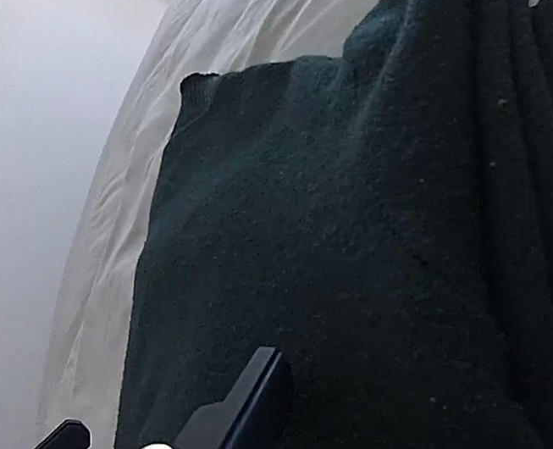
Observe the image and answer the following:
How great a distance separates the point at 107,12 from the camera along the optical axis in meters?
2.025

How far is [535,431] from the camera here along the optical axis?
87mm

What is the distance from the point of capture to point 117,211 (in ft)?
2.251

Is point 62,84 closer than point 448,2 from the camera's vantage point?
No

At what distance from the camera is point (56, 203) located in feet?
5.372

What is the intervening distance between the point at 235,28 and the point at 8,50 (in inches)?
61.81

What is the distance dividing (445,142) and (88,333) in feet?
1.830

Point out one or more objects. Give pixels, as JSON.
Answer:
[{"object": "sweater", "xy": [362, 224]}]

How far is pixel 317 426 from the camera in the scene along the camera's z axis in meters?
0.117

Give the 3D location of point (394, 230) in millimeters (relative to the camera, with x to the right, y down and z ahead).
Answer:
(29, 1, 124)

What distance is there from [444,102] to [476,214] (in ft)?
0.112

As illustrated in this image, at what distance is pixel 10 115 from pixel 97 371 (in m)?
1.455

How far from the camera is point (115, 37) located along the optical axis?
6.594 ft

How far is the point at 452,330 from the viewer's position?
10.3cm

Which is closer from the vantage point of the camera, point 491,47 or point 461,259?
point 461,259

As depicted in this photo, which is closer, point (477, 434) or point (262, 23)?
point (477, 434)

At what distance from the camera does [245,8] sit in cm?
55.3

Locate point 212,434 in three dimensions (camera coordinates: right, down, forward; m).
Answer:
(-0.014, 0.039, 0.093)
